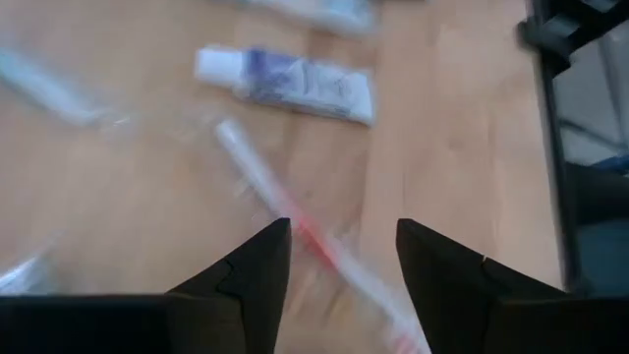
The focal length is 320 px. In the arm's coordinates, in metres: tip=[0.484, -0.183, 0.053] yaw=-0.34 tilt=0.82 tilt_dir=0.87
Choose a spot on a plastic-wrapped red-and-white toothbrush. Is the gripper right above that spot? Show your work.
Plastic-wrapped red-and-white toothbrush: pixel (324, 250)
Spot straight below the gripper: (301, 258)
Error right in the image: about 0.012 m
Error up in the image: about 0.005 m
Image right, in the arm's axes = (cos(yaw), sin(yaw)) = (cos(-0.34), sin(-0.34)) = (0.943, -0.333)
Image up, in the arm's axes = (-sin(yaw), cos(yaw)) = (0.333, 0.943)
Move = error right * image right + error up * image up = 0.012 * (0.943, -0.333) + 0.005 * (0.333, 0.943) = (0.013, 0.001) m
Goal = tip + move = (0.484, -0.183) + (0.013, 0.001) = (0.497, -0.182) m
Length of the move = sqrt(0.013^2 + 0.001^2) = 0.013 m
Lined up (within 0.02 m)? 0.013 < 0.02, so yes
